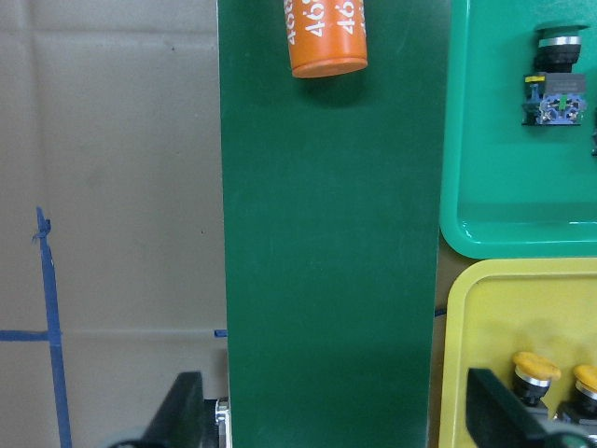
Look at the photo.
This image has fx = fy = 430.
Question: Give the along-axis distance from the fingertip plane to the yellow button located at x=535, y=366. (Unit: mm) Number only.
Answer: 205

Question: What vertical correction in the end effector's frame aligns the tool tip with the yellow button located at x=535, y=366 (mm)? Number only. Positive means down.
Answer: +84

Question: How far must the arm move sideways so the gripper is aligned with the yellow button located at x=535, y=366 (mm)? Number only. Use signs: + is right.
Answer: +191

